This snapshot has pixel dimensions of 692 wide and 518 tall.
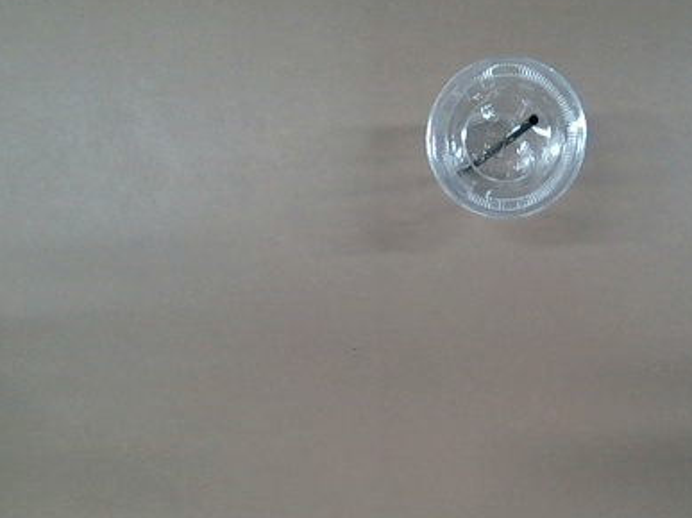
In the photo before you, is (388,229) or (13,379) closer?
(388,229)

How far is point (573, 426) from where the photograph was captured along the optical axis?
569 mm

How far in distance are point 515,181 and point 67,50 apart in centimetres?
40.1

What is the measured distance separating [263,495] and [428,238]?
27.2 cm

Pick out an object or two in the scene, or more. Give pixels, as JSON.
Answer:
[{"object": "clear plastic cup", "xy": [505, 138]}]

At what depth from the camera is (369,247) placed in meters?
0.585

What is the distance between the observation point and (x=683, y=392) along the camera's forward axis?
1.817 feet

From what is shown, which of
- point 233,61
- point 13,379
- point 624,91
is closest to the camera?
point 624,91

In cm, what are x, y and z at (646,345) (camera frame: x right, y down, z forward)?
(25.2, 7.2, 55.7)

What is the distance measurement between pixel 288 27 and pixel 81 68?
179 millimetres

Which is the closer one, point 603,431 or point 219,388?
point 603,431

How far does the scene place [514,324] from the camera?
0.571 meters

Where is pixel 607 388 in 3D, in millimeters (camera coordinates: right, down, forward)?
(221, 109, 563)

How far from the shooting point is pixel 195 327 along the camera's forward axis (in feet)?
2.004

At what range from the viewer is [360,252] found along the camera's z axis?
586 millimetres

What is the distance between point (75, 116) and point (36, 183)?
0.220 feet

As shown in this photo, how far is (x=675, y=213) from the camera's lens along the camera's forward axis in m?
0.548

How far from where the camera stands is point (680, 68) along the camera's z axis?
1.776ft
